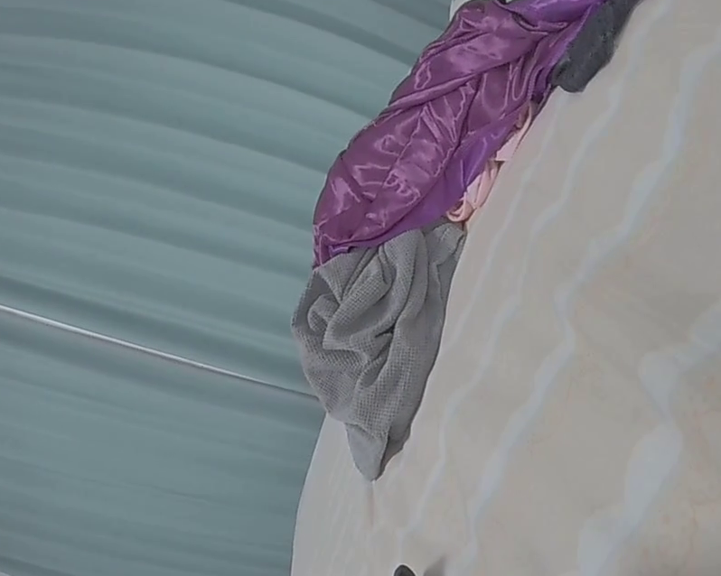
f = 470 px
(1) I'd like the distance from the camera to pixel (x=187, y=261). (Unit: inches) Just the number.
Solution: 68.0
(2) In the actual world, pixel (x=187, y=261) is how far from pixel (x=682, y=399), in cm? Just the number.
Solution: 176.9
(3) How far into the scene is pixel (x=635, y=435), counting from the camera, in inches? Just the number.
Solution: 4.4
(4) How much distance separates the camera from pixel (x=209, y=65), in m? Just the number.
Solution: 1.532
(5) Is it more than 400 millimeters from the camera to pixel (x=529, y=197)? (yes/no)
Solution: No.
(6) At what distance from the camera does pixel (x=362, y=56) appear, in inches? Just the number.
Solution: 59.8
